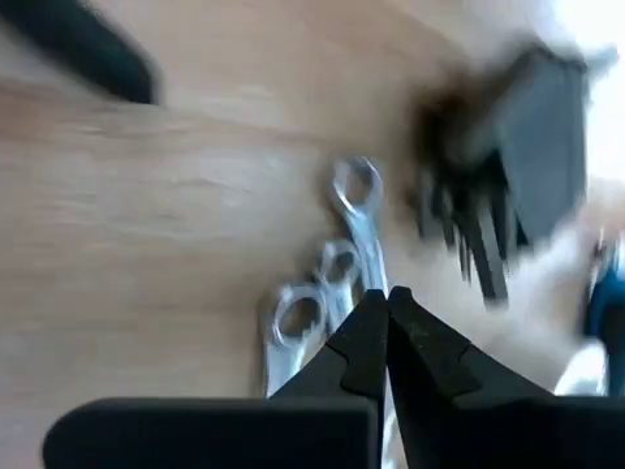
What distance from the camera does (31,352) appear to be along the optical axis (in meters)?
0.086

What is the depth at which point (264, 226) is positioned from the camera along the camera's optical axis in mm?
114

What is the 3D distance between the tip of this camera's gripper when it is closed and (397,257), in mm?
44

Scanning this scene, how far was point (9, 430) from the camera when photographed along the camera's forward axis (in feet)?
0.284

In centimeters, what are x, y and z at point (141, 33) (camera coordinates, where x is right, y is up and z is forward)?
(-3.4, 4.1, 8.8)

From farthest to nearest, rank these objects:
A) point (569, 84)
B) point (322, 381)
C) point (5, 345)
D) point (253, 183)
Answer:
point (569, 84) > point (253, 183) > point (5, 345) > point (322, 381)

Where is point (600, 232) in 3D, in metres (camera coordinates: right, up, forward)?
(0.205, 0.002, 0.281)

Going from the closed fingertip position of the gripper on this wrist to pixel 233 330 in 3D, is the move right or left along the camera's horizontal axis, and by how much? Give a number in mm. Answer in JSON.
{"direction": "left", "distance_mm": 40}

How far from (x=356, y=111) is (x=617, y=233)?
288 mm

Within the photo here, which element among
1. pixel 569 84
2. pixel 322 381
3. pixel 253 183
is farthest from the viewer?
pixel 569 84

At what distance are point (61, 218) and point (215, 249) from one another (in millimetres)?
33

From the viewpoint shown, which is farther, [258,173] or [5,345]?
[258,173]

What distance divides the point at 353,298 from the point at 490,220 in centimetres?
5.3

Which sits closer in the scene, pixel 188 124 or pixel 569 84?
pixel 188 124

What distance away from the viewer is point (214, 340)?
11.1 cm

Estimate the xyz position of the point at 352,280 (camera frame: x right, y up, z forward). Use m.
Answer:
(0.013, -0.015, 0.135)

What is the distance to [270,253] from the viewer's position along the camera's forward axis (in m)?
0.116

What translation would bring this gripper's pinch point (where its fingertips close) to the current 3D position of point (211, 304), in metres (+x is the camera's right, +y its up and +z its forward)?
(-0.045, 0.003, 0.000)

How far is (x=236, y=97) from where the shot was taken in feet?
0.336

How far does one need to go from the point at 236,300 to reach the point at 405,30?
0.098 m

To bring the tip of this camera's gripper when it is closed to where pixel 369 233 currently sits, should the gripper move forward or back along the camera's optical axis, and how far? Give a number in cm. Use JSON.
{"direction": "forward", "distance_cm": 2.8}

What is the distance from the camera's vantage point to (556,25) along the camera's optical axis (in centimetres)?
19.1

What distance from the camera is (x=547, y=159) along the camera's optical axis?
0.143 metres

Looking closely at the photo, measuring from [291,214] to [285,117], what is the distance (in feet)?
0.084

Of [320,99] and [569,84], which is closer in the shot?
[320,99]

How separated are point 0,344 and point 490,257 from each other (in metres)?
0.130

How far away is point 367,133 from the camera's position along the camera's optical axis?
13.0 cm
